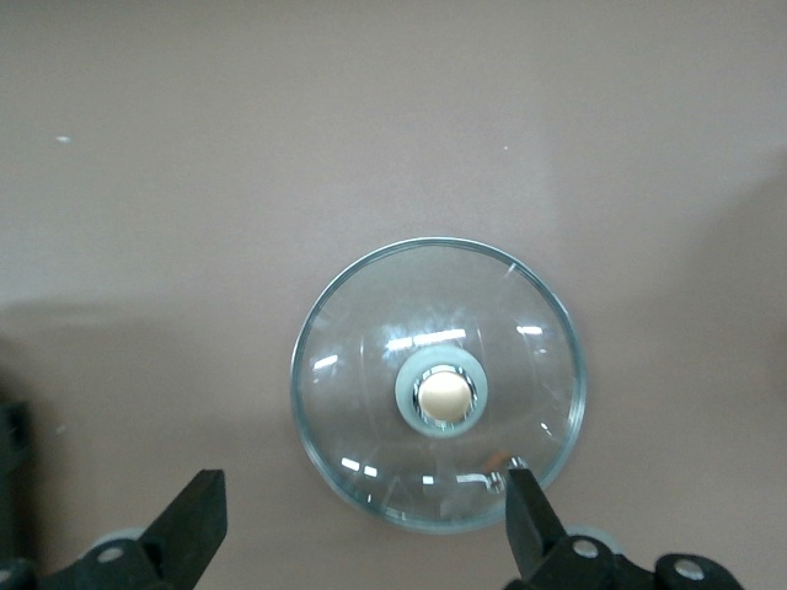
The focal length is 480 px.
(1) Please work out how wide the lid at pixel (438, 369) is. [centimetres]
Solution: 24.2cm.
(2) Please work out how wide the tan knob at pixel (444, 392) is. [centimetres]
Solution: 3.9cm.
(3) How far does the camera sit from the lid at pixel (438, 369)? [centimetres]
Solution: 35.2cm.
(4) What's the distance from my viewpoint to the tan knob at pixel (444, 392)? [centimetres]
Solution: 34.3cm.
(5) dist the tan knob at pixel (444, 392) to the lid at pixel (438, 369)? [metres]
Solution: 0.018m.
